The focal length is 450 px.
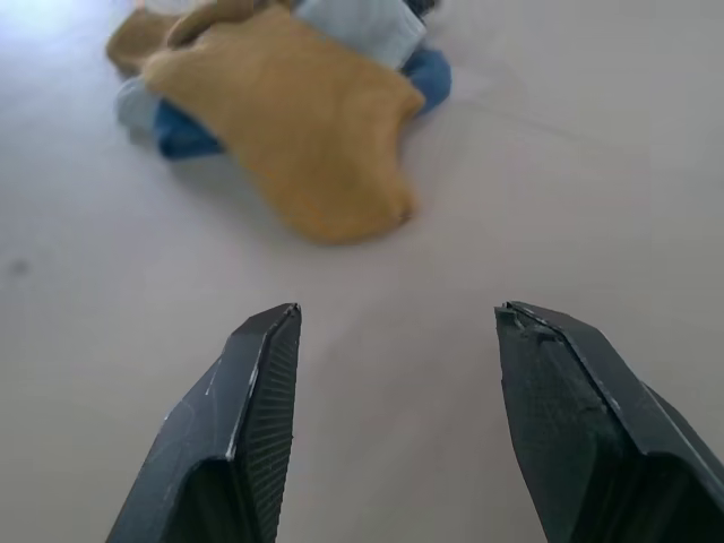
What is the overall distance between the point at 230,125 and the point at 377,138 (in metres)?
0.065

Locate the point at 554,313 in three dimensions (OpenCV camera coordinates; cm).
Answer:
(3.7, 0.8, 8.3)

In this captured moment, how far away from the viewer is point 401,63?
0.709 feet

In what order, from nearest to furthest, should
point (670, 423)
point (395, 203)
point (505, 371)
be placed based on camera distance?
point (670, 423)
point (505, 371)
point (395, 203)

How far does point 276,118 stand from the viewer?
0.632 ft

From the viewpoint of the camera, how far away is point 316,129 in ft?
0.624

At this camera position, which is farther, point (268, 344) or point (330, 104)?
point (330, 104)

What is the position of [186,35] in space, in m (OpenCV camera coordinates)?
(-0.089, -0.124, 0.232)

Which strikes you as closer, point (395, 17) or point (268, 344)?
point (268, 344)

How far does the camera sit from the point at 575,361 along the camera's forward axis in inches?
2.69

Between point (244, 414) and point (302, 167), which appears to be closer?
point (244, 414)

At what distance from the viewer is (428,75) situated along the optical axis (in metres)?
0.231

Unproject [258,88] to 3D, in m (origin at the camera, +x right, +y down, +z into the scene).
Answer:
(-0.043, -0.081, 0.198)

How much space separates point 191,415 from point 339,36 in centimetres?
20.6

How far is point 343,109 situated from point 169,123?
0.090 meters

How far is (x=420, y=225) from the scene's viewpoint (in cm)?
19.0

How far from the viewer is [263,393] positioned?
6.8 cm

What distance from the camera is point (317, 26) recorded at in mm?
219

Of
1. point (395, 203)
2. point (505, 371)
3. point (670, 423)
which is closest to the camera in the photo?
point (670, 423)

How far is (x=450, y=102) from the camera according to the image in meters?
0.246

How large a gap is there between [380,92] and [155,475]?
184 mm

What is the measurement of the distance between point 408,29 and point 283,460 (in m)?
0.207
